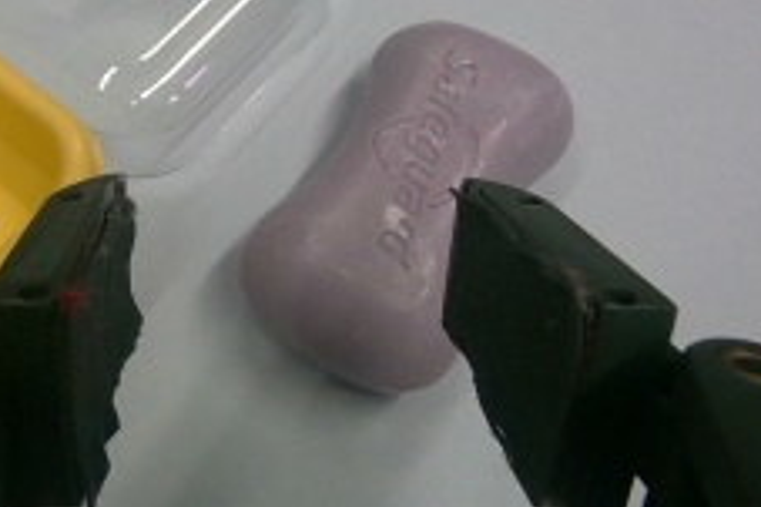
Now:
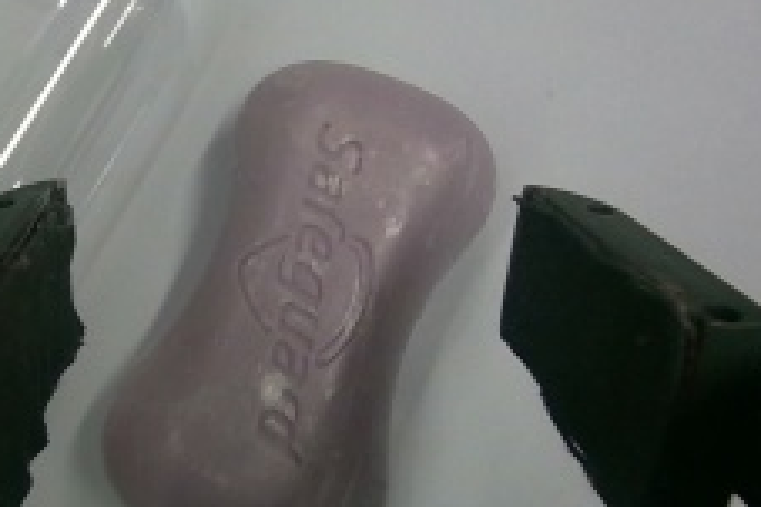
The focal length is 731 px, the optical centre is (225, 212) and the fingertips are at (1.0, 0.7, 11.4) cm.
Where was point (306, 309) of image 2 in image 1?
[424, 167]
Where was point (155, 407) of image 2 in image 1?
[300, 217]
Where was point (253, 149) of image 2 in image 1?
[390, 65]
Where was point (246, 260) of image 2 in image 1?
[381, 130]
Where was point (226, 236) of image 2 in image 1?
[367, 114]
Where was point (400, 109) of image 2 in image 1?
[505, 54]
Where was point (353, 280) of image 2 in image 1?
[462, 155]
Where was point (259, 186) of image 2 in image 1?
[394, 85]
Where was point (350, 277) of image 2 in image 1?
[460, 152]
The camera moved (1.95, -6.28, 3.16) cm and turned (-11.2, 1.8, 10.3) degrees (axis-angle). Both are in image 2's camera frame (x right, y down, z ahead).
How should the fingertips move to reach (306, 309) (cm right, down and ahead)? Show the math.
In image 1: (424, 167)
Lens distortion: small
Without the rotation = (424, 167) rotated by (11.2, -1.8, -10.3) degrees = (382, -13)
Shift in y = -13 - 309 = -322 px
Pixels from centre = -13 - 212 = -225 px
Depth = (focal length * move down - pixels from centre * move ahead) / shift = (731 * (-6.28) - (-225) * 3.16) / (-322) = (-4590.68 - (-711)) / (-322) = -3879.68 / (-322) = 12.0 cm
Right of the camera = (x - centre x) * depth / focal length = (306 - 225) * 12.0 / 731 = 1.3 cm
Down from the camera = (y - centre y) * depth / focal length = (309 - 212) * 12.0 / 731 = 1.6 cm
From the fingertips = (right, down, depth) - fingertips = (1.3, 1.6, 12.0) - (1.0, 0.7, 11.4) = (0.3, 0.9, 0.6) cm
Would closing now pinch that exact spot? maybe
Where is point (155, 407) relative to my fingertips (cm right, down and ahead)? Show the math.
In image 1: (300, 217)
Lens distortion: small
Without the rotation = (300, 217) rotated by (11.2, -1.8, -10.3) degrees = (265, 62)
Shift in y = 62 - 407 = -345 px
Pixels from centre = 62 - 212 = -150 px
Depth = (focal length * move down - pixels from centre * move ahead) / shift = (731 * (-6.28) - (-150) * 3.16) / (-345) = (-4590.68 - (-474)) / (-345) = -4116.68 / (-345) = 11.9 cm
Right of the camera = (x - centre x) * depth / focal length = (155 - 225) * 11.9 / 731 = -1.1 cm
Down from the camera = (y - centre y) * depth / focal length = (407 - 212) * 11.9 / 731 = 3.2 cm
From the fingertips = (right, down, depth) - fingertips = (-1.1, 3.2, 11.9) - (1.0, 0.7, 11.4) = (-2.1, 2.5, 0.5) cm
Would closing now pinch that exact spot? no
